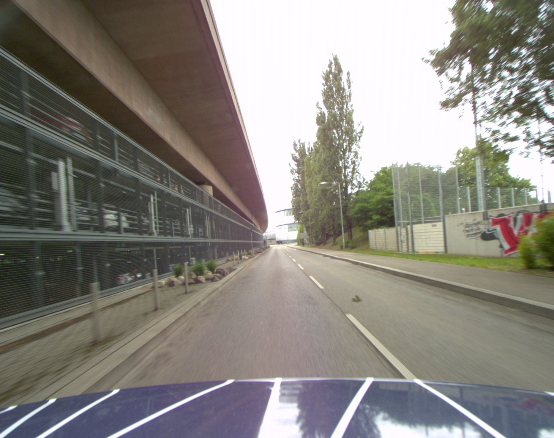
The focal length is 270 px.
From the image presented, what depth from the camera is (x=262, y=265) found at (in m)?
18.4

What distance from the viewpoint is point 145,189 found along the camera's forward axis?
515 inches

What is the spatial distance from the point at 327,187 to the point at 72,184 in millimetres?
30082

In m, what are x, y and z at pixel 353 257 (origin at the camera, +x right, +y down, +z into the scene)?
(6.05, 3.06, 21.28)

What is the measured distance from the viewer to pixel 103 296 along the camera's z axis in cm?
836

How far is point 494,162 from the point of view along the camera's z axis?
35.7 ft

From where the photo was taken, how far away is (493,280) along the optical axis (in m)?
8.18

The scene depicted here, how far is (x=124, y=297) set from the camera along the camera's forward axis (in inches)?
354

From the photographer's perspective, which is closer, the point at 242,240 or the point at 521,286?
the point at 521,286

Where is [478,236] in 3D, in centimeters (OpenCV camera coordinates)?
(1185, 105, 1571)

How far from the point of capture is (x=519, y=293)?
6351mm

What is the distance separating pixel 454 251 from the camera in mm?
16991

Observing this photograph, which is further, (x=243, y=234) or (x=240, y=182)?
(x=243, y=234)

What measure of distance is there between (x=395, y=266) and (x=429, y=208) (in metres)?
23.9

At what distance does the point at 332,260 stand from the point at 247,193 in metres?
28.9

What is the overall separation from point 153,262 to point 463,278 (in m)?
12.2

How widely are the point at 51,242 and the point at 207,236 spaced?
1532cm

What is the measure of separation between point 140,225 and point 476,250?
1808 centimetres

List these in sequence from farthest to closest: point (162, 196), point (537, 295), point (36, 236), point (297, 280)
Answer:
point (162, 196), point (297, 280), point (36, 236), point (537, 295)

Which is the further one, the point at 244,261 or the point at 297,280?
the point at 244,261

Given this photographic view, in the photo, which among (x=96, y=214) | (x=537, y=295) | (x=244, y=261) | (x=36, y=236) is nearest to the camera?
(x=537, y=295)

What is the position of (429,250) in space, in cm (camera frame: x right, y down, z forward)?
(1068, 223, 1866)

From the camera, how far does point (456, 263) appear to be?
44.0 ft
